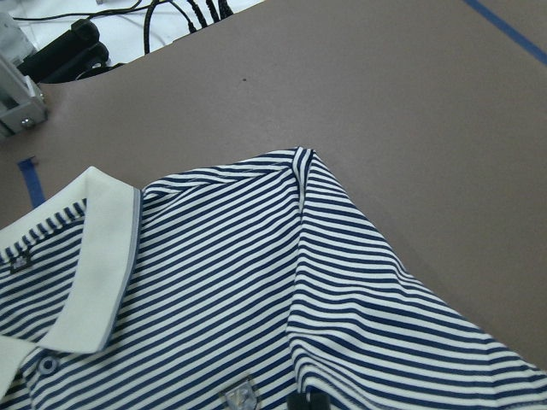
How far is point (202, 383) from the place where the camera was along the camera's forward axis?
0.740 ft

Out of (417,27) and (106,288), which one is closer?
(106,288)

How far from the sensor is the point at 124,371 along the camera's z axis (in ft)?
0.762

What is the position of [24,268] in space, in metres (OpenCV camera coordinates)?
(-0.169, 0.044, 0.266)

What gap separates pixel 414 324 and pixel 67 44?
0.439 meters

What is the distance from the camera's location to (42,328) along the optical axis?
250 millimetres

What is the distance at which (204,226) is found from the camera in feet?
0.894

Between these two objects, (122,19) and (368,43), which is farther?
(122,19)

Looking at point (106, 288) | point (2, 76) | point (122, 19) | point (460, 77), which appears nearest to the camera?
point (106, 288)

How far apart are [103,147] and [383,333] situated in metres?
0.249

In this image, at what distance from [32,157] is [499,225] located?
1.143 feet

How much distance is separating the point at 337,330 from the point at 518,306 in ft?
0.374

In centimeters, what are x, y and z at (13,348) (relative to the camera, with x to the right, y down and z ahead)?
(-15.8, 8.8, 23.8)

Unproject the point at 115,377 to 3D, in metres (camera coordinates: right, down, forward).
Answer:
(-0.093, 0.102, 0.231)

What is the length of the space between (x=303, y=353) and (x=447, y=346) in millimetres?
75

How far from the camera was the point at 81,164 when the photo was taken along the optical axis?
12.23 inches

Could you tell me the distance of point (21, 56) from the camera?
1.604 feet

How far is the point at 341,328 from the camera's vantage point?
21.0cm

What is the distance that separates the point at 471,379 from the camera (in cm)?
19.8

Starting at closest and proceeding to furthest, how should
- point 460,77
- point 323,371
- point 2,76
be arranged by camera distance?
point 323,371
point 2,76
point 460,77

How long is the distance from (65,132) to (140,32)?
10.29 inches

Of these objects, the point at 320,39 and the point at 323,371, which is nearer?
the point at 323,371

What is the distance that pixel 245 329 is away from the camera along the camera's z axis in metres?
0.237
